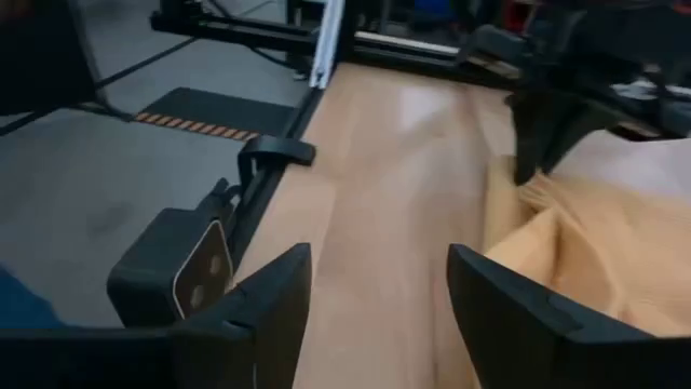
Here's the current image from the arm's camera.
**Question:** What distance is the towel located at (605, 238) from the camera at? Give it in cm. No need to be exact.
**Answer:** approx. 26 centimetres

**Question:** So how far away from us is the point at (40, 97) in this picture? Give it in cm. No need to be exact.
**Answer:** approx. 173 centimetres

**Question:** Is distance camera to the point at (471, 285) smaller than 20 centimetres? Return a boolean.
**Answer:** true

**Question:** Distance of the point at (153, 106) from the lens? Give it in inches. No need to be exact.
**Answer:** approx. 75 inches

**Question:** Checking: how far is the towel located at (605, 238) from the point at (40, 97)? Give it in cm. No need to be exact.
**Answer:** approx. 232 centimetres

